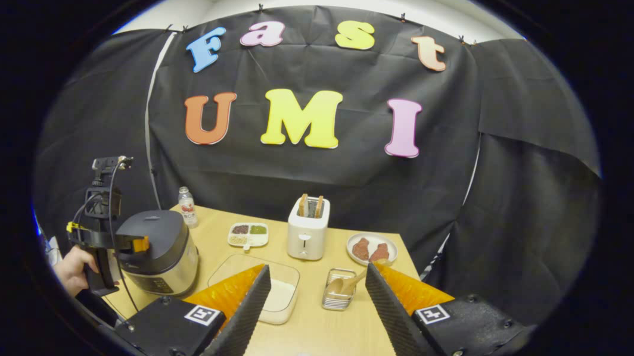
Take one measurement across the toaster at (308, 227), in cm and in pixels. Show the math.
True size ~ 11.6 cm
Edges: (287, 225), (325, 230)
Size in pixels = sqrt((325 - 287)**2 + (230 - 225)**2) = 38 px
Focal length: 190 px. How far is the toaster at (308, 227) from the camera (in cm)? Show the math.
Distance = focal length * true size / size in pixels = 190 * 11.6 / 38 = 58.0 cm
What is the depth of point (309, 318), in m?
0.39
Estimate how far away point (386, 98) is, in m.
0.74
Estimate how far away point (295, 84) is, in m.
0.76
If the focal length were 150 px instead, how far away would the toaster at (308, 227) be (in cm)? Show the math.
Distance = focal length * true size / size in pixels = 150 * 11.6 / 38 = 45.8 cm
